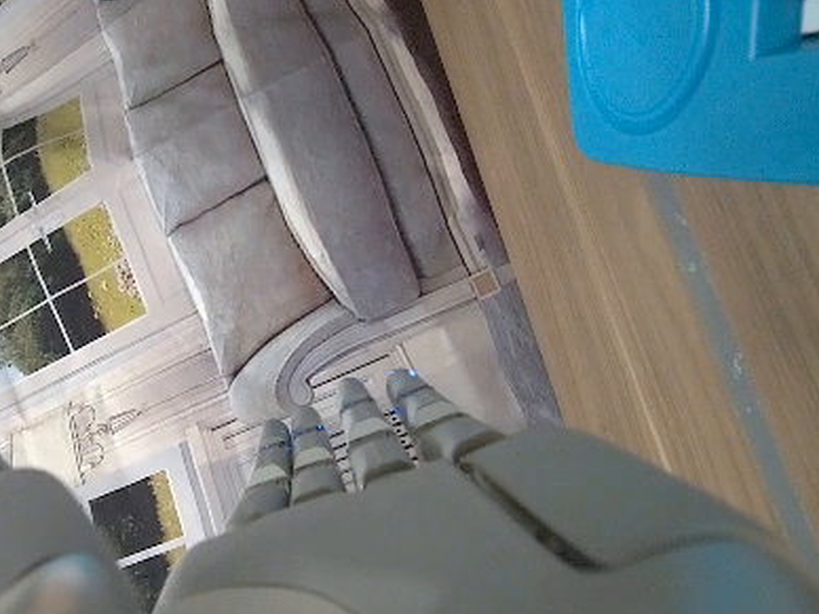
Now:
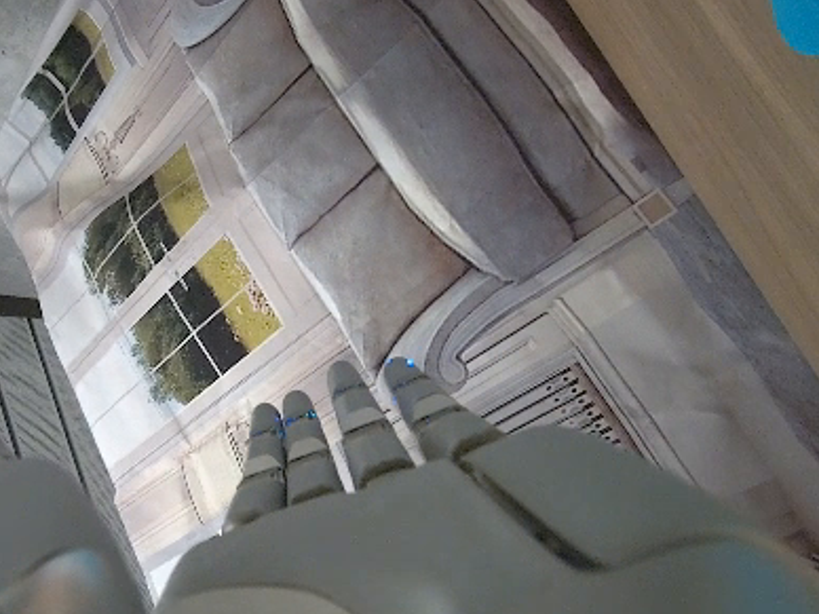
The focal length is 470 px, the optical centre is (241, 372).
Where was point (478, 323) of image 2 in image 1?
[329, 352]
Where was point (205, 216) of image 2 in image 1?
[84, 177]
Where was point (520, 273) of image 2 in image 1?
[372, 314]
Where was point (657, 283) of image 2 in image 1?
[476, 349]
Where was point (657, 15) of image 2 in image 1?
[509, 111]
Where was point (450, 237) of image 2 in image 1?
[319, 265]
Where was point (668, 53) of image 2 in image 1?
[512, 147]
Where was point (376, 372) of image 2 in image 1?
[231, 379]
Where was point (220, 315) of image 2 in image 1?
[82, 286]
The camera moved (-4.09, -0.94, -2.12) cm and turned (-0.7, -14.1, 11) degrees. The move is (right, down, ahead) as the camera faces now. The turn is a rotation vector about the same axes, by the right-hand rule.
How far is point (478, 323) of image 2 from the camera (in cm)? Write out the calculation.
In image 1: (329, 352)
Lens distortion: small
Without the rotation = (329, 352) rotated by (0.7, 14.1, -11) degrees = (450, 315)
Shift in x = 450 - 478 = -28 px
Pixels from centre = 450 - 241 = 209 px
Depth = (focal length · move right - pixels from centre · move ahead) / shift = (470 · (-4.09) - 209 · (-2.12)) / (-28) = (-1922.3 - (-443.08)) / (-28) = -1479.22 / (-28) = 52.8 cm
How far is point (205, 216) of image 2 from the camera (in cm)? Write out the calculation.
In image 1: (84, 177)
Lens distortion: small, but non-square pixels can throw off triangulation
Depth by eye ≈ 68.0 cm
